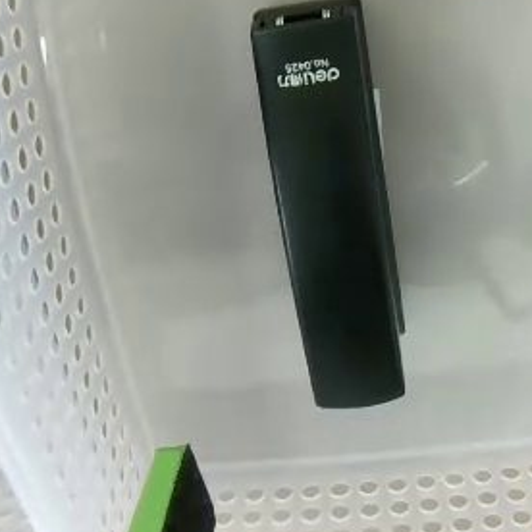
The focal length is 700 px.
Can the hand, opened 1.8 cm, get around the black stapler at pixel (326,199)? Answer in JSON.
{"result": false}
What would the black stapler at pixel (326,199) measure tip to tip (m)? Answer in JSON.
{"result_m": 0.116}
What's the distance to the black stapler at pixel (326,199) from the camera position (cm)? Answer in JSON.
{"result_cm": 18.5}
